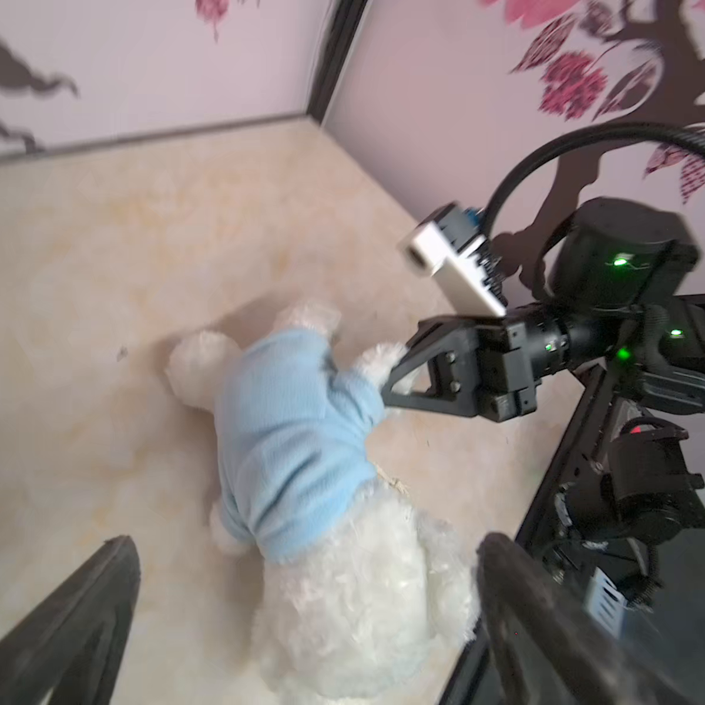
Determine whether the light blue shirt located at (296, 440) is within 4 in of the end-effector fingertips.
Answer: No
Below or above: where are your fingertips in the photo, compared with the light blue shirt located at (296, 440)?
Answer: Below
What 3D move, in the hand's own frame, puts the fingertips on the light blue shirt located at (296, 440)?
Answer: Left by 0.1 in, down by 3.6 in, forward by 5.8 in
